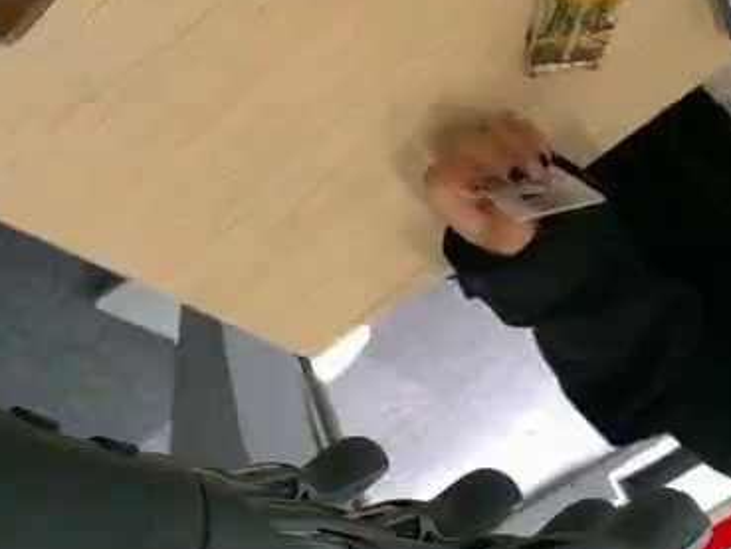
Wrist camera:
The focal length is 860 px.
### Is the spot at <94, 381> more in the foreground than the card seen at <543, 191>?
no

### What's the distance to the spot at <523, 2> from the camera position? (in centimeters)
49.9 centimetres from the camera.

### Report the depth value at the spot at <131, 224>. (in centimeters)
Maybe 53.5 centimetres.

